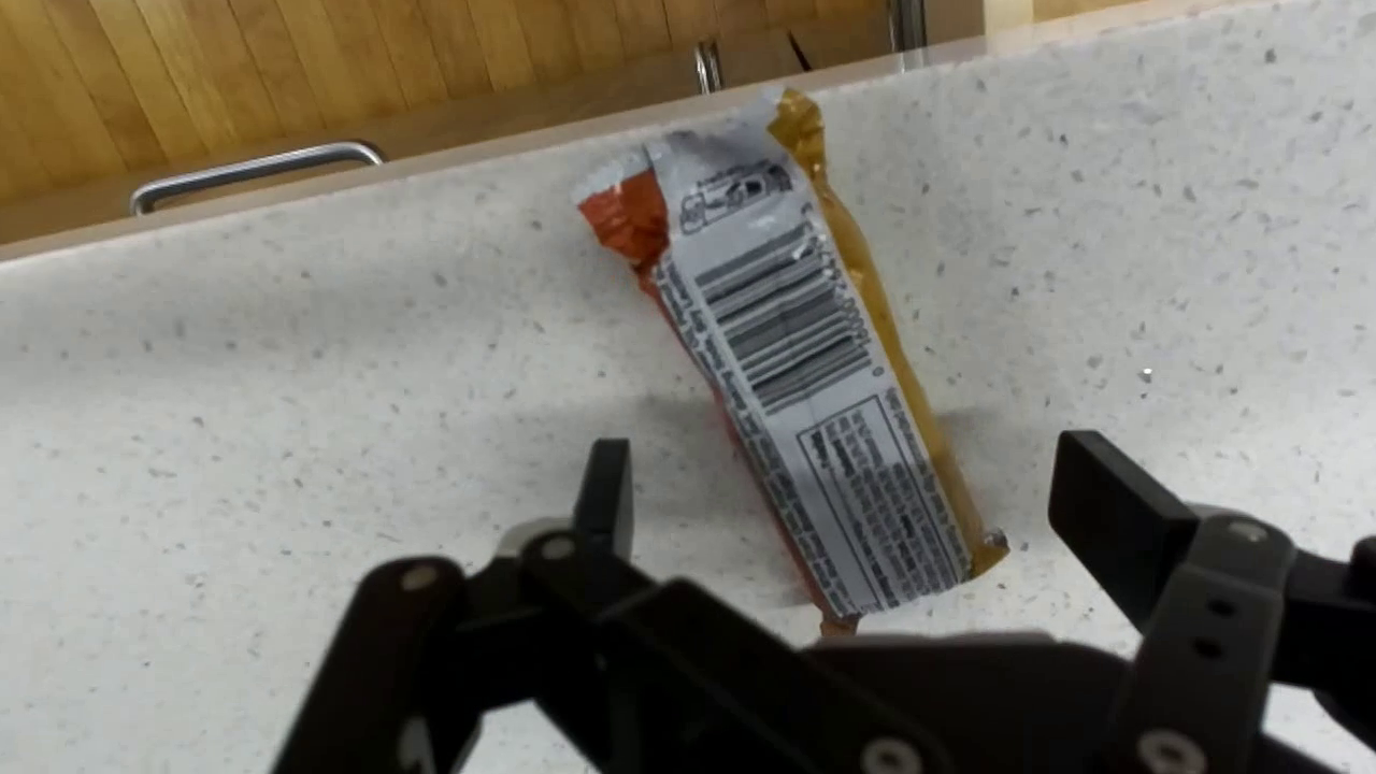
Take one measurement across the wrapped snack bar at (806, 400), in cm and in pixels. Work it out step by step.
True span ≈ 11.3 cm
Edges: (685, 129), (898, 606)
Span in the image = √((898 - 685)² + (606 - 129)²) = 522 px
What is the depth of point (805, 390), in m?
0.152
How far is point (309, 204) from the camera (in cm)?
17.0
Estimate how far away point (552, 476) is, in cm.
19.7
